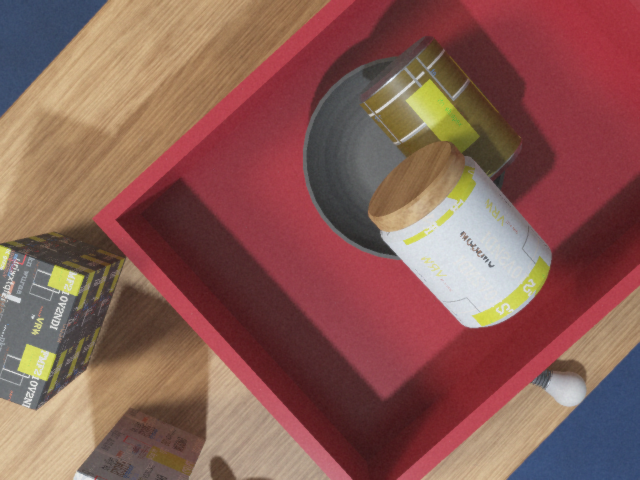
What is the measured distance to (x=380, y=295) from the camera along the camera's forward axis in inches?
38.60

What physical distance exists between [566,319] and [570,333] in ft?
0.078

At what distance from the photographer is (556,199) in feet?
3.198

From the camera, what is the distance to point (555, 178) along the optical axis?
974 millimetres

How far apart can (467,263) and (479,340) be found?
0.601 ft

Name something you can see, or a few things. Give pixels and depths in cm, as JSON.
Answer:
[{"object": "can", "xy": [438, 108], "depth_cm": 86.2}, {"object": "box", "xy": [50, 313], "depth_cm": 81.4}]

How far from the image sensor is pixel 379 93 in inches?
34.10

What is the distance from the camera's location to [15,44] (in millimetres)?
1742

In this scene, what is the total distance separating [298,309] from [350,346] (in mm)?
52

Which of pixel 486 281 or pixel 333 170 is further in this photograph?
pixel 333 170

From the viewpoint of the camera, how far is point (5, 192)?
98.1 cm

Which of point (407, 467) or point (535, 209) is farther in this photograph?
point (535, 209)

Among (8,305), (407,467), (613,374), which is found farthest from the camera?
(613,374)

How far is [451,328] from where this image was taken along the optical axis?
982 mm

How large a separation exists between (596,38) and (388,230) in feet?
0.907

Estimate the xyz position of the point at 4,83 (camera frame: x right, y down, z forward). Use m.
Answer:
(-0.460, -0.228, 1.745)

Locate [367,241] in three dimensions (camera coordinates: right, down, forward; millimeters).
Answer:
(38, 1, 948)

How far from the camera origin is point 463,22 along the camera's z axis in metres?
0.967
